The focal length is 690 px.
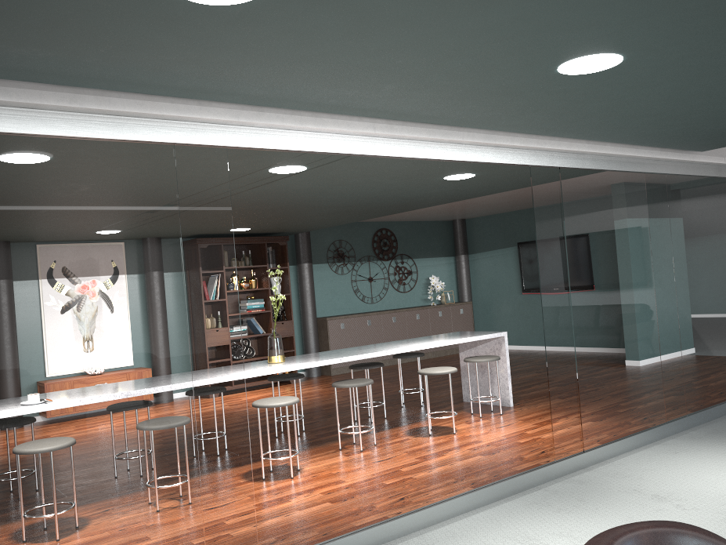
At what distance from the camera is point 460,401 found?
22.9ft

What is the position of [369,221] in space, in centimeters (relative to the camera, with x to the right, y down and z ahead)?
(10, -80, 1089)

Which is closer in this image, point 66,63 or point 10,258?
point 66,63

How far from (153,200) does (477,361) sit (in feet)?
12.9

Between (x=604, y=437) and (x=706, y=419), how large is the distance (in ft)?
4.22

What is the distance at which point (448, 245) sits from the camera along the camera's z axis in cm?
1193

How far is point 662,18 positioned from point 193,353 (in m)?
2.11

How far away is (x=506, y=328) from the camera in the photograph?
11.4 metres

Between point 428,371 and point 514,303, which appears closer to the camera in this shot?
point 428,371

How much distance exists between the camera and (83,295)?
2.57 metres

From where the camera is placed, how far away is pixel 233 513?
2.89 metres

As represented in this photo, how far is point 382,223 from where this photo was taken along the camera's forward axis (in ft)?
36.3

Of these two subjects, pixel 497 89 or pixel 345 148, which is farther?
pixel 345 148

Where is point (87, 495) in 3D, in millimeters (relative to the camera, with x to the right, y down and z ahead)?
(-1010, 815, 2533)

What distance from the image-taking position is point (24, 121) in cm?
247

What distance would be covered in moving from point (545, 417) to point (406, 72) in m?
4.05

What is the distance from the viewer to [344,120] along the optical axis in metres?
3.25

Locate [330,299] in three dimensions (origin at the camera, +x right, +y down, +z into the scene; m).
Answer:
(-0.49, 0.41, 10.36)

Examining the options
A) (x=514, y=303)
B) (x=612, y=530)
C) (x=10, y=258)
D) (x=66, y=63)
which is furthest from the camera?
(x=514, y=303)

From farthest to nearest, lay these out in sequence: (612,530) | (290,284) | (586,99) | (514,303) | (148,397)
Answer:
1. (514,303)
2. (290,284)
3. (586,99)
4. (148,397)
5. (612,530)

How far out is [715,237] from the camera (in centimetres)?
556

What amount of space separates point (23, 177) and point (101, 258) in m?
0.39

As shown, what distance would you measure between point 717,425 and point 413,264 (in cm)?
664
